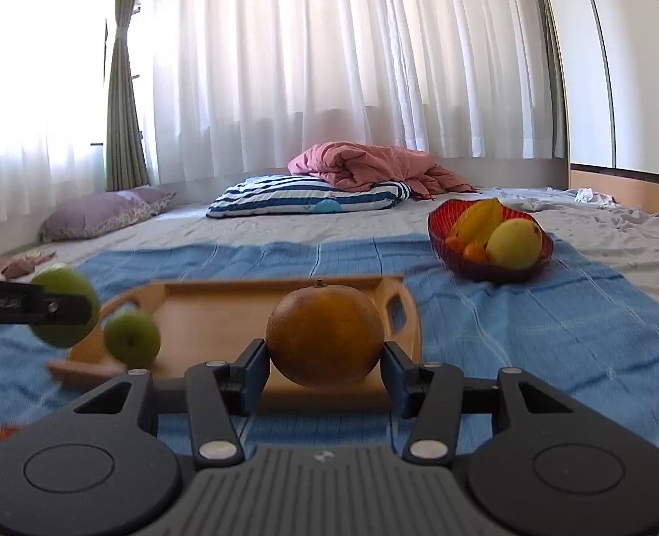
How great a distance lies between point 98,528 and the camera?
0.033 meters

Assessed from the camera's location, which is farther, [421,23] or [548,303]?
[421,23]

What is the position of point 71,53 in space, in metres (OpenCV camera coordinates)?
(-1.276, -1.053, 1.202)

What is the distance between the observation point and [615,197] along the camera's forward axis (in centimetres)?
106.0

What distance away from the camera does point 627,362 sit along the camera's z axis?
0.797 feet

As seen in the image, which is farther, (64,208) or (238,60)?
(238,60)

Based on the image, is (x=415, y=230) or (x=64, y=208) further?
(x=64, y=208)

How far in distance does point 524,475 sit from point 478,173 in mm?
1785

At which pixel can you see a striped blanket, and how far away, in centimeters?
[310, 198], 116.6 centimeters

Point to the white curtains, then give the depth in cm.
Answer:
(329, 72), 153.9 cm

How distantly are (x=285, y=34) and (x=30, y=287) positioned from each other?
1762 mm

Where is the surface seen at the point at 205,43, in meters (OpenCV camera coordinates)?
(-0.621, -1.121, 1.486)

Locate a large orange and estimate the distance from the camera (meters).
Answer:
[325, 336], 0.123 meters

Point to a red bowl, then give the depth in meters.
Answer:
(441, 237), 0.567 meters

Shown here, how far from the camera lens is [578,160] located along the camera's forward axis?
129.4 cm

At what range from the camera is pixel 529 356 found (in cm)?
29.3

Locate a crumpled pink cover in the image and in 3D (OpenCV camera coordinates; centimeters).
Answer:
(368, 164), at (13.1, -34.4, 116.9)

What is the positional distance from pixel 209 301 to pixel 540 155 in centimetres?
173.6

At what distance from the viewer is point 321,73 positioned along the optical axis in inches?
60.72

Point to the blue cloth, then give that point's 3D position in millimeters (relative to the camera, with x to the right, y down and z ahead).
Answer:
(547, 329), at (236, 67, 336)

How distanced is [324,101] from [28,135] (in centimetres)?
135.1

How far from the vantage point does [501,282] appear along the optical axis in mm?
474

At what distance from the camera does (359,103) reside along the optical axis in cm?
158.0
